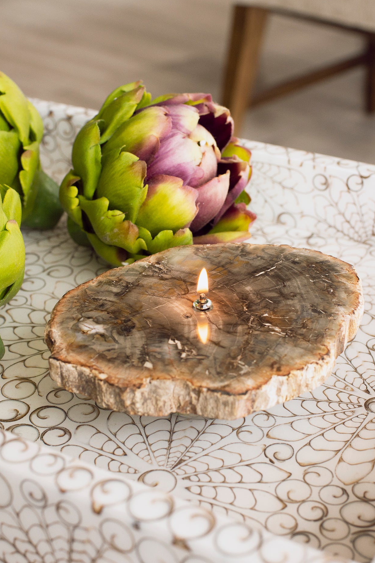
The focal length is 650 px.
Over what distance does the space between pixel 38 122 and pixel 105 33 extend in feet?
5.68

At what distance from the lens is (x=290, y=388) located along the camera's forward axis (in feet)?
1.17

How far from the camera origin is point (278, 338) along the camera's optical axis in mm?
379

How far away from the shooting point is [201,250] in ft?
1.55

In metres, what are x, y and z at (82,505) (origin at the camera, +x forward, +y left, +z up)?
(0.30, 0.05, -0.10)

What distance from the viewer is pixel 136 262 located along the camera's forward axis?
0.46 m

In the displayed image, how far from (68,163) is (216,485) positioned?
1.48ft

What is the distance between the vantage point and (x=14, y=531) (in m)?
0.33

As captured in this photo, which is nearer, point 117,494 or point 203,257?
point 117,494

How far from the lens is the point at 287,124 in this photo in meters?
1.54

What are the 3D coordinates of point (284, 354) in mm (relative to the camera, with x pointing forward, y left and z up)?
(366, -55, -41)

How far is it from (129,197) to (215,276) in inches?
3.6

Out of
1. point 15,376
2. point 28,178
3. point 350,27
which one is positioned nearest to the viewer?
point 15,376

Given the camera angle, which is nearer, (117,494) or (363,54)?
(117,494)

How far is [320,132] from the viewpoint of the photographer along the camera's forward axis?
1.50 metres

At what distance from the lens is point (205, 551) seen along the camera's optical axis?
272 millimetres

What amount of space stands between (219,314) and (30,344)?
0.16m

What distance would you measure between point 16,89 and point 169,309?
0.85 ft

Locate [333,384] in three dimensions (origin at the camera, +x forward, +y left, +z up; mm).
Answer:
(450, -101, -71)

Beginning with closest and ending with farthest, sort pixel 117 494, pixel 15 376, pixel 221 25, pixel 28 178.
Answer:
1. pixel 117 494
2. pixel 15 376
3. pixel 28 178
4. pixel 221 25

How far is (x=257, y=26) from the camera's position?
4.28 ft

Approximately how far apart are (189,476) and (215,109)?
0.93 ft
